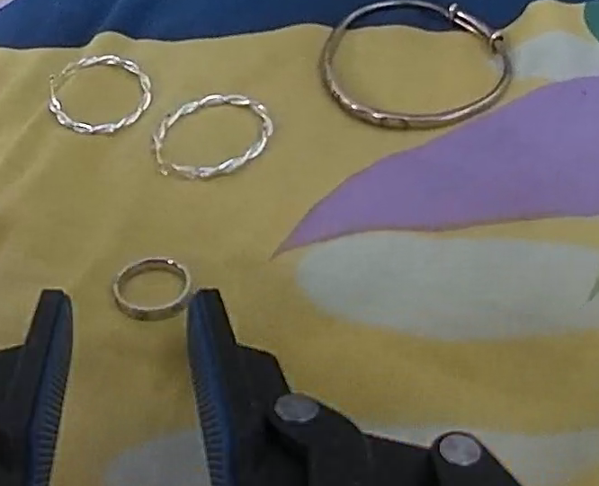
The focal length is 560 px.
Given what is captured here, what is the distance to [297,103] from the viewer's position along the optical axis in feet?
0.598

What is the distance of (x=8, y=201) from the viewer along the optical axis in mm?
166

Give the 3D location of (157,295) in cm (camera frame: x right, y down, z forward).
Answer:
(-3.7, 1.4, 14.3)

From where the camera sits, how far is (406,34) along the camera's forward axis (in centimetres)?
19.7

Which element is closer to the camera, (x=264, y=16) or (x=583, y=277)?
(x=583, y=277)

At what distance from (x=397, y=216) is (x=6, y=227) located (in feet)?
0.397

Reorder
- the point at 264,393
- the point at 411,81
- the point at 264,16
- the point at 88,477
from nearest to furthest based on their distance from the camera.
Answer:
the point at 264,393
the point at 88,477
the point at 411,81
the point at 264,16

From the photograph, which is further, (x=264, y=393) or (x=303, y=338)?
(x=303, y=338)

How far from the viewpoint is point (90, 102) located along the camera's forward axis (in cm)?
19.0

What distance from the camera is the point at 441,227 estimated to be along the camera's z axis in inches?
5.73

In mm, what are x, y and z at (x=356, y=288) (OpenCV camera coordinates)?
(15, 11, 138)

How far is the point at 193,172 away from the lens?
167mm

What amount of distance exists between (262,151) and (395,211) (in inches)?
1.88

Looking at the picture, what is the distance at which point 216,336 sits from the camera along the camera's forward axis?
104mm

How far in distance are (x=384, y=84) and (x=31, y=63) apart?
0.477ft

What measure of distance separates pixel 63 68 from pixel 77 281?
10.3 cm

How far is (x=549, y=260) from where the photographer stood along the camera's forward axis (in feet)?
0.446

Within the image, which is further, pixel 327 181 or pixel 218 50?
pixel 218 50

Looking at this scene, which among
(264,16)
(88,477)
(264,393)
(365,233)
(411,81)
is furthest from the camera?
(264,16)

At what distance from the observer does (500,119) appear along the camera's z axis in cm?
16.6

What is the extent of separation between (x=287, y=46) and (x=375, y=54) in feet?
0.110

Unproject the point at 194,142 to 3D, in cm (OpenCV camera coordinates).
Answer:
(-3.4, -3.3, 17.6)

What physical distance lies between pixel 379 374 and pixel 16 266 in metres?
0.109
